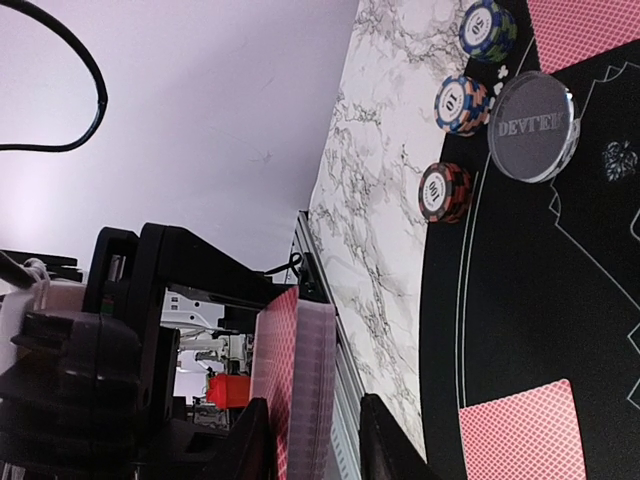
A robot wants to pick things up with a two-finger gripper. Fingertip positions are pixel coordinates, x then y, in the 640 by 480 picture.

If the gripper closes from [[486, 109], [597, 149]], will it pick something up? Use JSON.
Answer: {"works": false, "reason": "blocked"}

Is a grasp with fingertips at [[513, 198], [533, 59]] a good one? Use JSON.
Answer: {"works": true}

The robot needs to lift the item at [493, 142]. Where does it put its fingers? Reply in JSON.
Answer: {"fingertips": [[507, 194], [554, 58]]}

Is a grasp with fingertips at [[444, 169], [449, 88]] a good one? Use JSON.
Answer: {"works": false, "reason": "finger_hits_object"}

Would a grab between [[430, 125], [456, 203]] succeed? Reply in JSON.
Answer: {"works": false, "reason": "finger_hits_object"}

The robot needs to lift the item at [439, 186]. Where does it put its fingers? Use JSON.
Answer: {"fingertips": [[443, 238], [457, 150]]}

